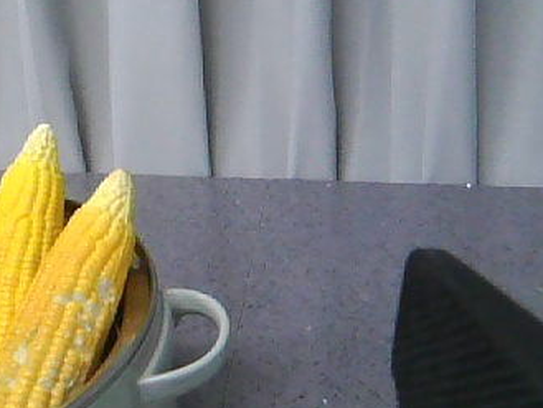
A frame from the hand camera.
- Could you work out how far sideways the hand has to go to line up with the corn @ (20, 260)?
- Left by 82 millimetres.
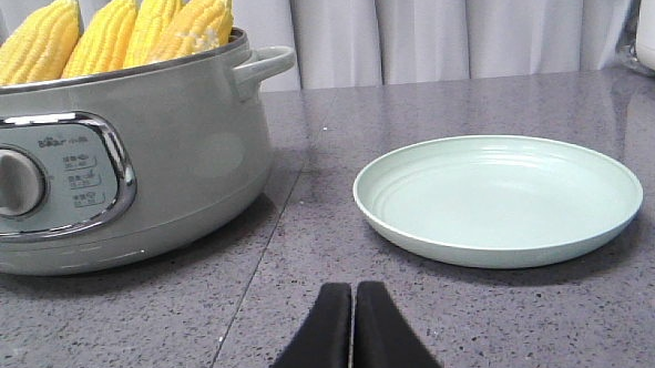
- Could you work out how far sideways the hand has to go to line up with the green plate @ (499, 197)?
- Right by 113 millimetres.
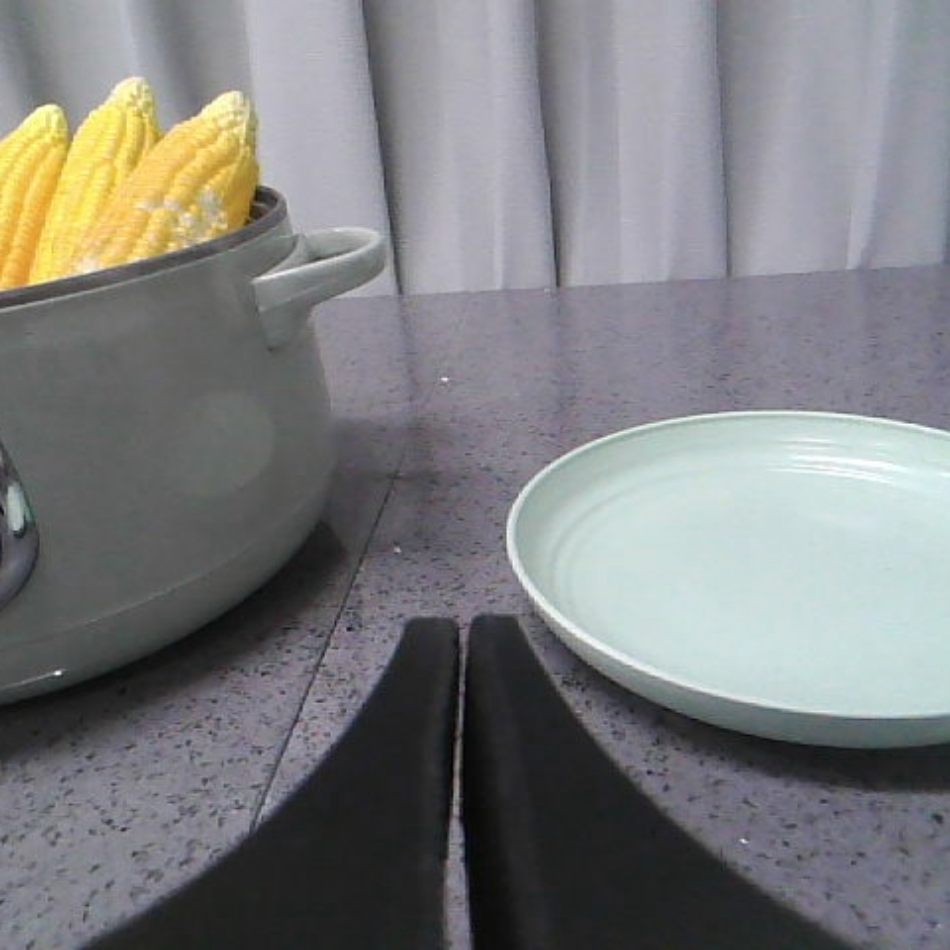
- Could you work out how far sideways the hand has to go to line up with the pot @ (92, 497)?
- Left by 104 millimetres.
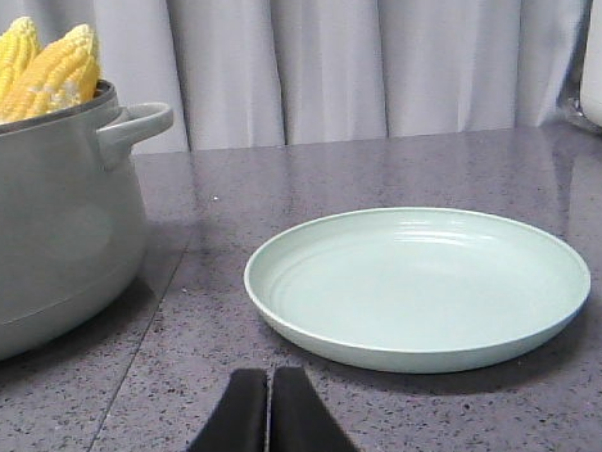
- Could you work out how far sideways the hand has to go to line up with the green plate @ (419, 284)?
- Right by 97 millimetres.
